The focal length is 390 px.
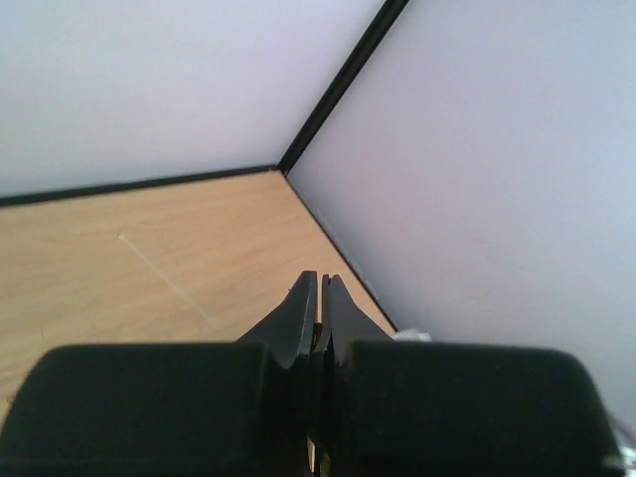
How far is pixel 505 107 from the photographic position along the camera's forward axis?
2.239 ft

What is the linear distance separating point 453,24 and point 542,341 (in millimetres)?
617

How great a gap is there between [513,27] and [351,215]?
0.499 meters

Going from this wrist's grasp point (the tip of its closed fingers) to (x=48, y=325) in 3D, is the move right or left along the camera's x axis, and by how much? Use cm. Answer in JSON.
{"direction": "left", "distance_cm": 36.1}

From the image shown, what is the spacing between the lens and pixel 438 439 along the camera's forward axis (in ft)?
0.096

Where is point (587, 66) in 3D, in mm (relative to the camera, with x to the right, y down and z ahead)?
(419, -267, 593)

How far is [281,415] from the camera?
0.054 m

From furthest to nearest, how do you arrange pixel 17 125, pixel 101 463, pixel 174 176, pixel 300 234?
1. pixel 300 234
2. pixel 174 176
3. pixel 17 125
4. pixel 101 463

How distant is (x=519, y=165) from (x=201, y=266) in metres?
0.601

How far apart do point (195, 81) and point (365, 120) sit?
38.4 cm

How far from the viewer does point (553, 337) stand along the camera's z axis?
719 mm

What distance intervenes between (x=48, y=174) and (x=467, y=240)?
770 millimetres

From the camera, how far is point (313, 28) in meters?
0.721

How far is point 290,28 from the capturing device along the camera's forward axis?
687mm

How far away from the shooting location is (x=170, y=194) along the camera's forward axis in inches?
30.40

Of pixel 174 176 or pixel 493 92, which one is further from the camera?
pixel 174 176

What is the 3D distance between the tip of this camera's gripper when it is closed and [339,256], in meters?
0.777

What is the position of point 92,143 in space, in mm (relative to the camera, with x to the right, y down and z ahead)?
(-370, -158, 638)

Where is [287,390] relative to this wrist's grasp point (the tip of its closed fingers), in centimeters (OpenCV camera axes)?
(0.3, 0.1, -10.2)

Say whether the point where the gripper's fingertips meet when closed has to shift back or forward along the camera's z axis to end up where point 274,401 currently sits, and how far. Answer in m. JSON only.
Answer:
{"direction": "back", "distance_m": 0.102}

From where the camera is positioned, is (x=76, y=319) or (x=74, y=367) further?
(x=76, y=319)

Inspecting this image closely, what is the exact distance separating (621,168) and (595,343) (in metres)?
0.305

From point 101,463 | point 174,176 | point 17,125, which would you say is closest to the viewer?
point 101,463

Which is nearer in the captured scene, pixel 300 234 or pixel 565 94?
pixel 565 94

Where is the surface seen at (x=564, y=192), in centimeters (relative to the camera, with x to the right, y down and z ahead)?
(42.0, -7.9, 65.1)

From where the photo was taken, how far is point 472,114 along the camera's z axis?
72.2 centimetres

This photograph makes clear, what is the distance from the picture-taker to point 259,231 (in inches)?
33.11
